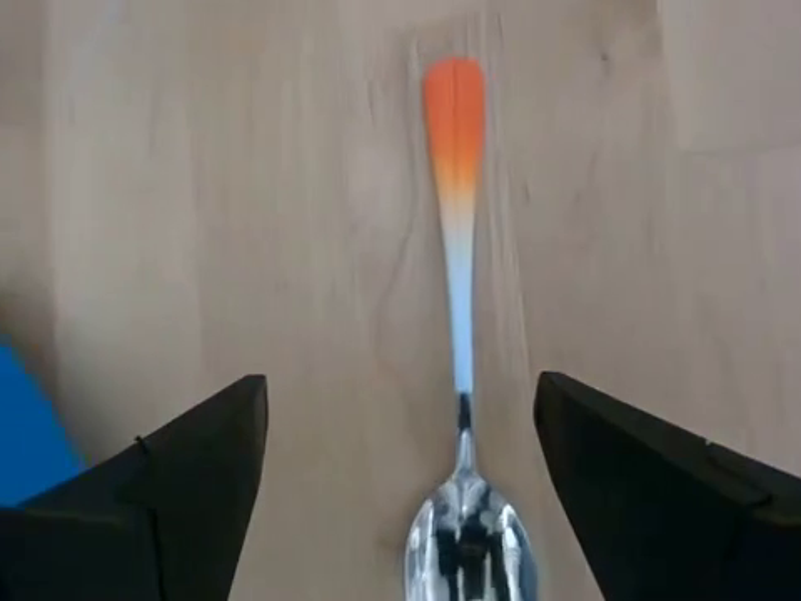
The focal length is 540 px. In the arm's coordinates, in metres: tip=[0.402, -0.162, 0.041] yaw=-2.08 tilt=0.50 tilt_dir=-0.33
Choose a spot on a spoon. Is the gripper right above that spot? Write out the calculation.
Spoon: pixel (459, 334)
Going straight down, the gripper lands at: (401, 386)
Error right in the picture: about 0.017 m
Error up in the picture: about 0.015 m
Picture right, in the arm's axes = (cos(yaw), sin(yaw)) = (cos(-2.08), sin(-2.08)) = (-0.487, -0.873)
Picture up, in the arm's axes = (-sin(yaw), cos(yaw)) = (0.873, -0.487)
Move = error right * picture right + error up * picture up = 0.017 * (-0.487, -0.873) + 0.015 * (0.873, -0.487) = (0.005, -0.022) m
Goal = tip + move = (0.402, -0.162) + (0.005, -0.022) = (0.407, -0.184) m
Distance to move = sqrt(0.005^2 + (-0.022)^2) = 0.023 m
Lined up (within 0.02 m)? 0.023 >= 0.02, so no
